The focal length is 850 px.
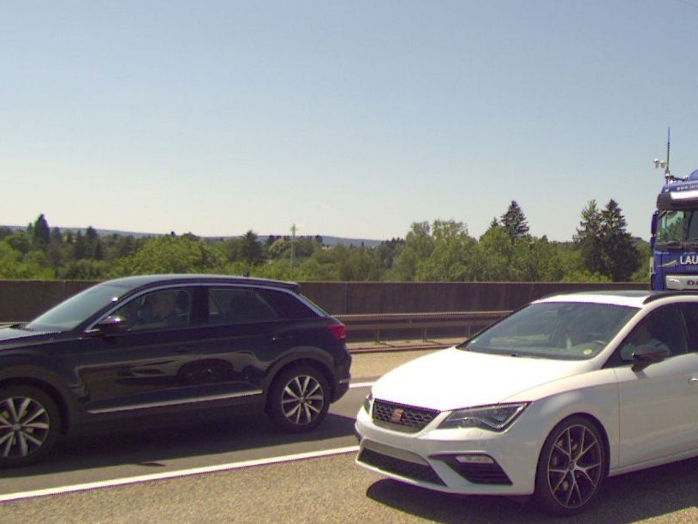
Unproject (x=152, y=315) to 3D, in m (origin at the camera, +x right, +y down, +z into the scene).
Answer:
(-1.86, 0.50, 8.52)

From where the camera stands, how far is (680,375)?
609 cm

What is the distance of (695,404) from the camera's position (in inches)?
242

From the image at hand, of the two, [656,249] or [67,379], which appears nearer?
[67,379]

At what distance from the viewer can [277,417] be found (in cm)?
840

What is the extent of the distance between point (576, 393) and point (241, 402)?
12.4 ft

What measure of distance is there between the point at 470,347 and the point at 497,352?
1.69 ft

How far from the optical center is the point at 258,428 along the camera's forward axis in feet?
28.9

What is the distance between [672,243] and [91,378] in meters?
11.8

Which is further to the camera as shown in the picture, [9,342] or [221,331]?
[221,331]

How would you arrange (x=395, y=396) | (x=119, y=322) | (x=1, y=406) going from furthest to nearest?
1. (x=119, y=322)
2. (x=1, y=406)
3. (x=395, y=396)

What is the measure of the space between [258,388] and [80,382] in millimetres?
1610

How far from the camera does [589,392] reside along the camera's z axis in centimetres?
549

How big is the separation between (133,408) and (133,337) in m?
0.59

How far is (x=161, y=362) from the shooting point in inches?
307

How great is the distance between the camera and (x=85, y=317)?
7577 millimetres

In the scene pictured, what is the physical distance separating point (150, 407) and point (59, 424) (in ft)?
2.39

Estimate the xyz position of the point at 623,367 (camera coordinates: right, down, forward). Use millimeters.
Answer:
(1925, 715, 5771)

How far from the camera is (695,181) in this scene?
614 inches

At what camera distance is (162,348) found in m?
7.77

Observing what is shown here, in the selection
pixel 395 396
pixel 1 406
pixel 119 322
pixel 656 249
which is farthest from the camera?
pixel 656 249

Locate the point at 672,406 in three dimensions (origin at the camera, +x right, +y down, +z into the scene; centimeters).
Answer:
(236, 102, 596)

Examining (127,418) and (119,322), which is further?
(119,322)
